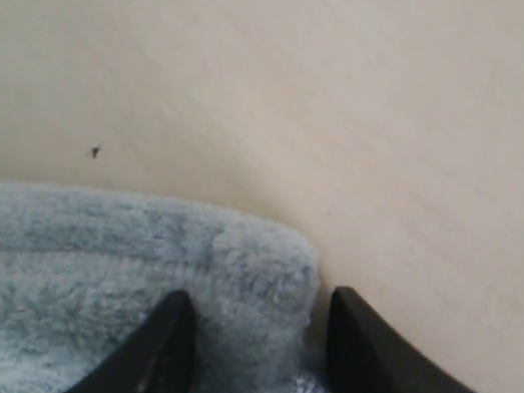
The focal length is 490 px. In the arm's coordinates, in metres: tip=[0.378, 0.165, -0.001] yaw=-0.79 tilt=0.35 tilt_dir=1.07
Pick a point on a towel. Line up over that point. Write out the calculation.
Towel: pixel (56, 271)
Where the gripper would land: (260, 325)
Offset right in the image ≈ -0.044 m
Offset up in the image ≈ 0.014 m
Image right, in the arm's axes = (cos(yaw), sin(yaw)) = (cos(-0.79), sin(-0.79)) = (0.704, -0.710)
Image up, in the arm's axes = (-sin(yaw), cos(yaw)) = (0.710, 0.704)
Move = offset right · image right + offset up · image up = -0.044 · (0.704, -0.710) + 0.014 · (0.710, 0.704) = (-0.021, 0.041) m
Target = tip + move = (0.378, 0.165) + (-0.021, 0.041) = (0.357, 0.206) m
Distance to move = √((-0.021)² + 0.041²) = 0.046 m
Lined up already (within 0.02 m)? 0.046 ≥ 0.02, so no
